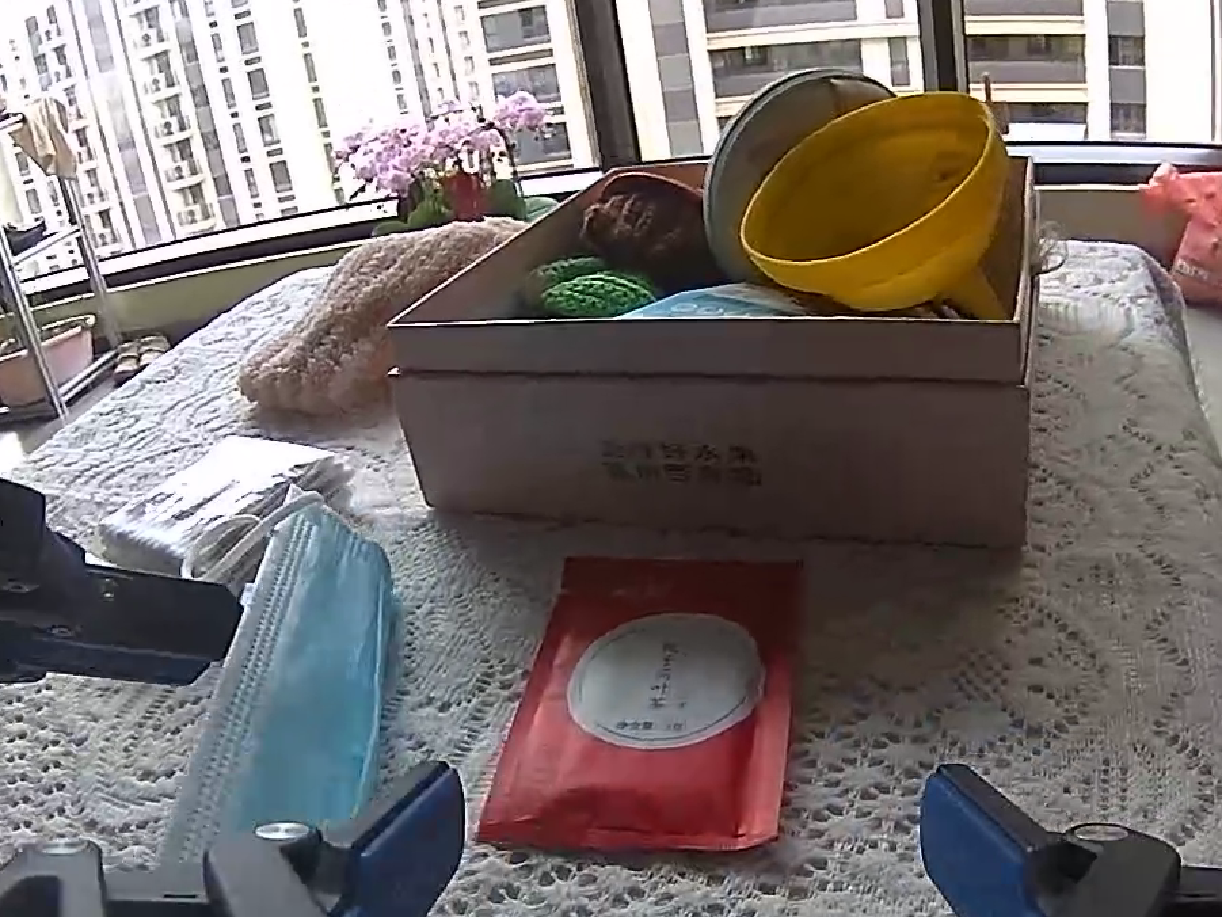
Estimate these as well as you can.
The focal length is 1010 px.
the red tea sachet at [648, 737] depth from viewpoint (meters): 0.232
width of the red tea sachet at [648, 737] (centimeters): 6.8
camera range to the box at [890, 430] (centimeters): 26.7
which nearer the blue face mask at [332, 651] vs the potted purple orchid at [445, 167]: blue face mask
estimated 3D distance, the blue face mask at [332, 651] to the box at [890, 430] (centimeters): 15.6
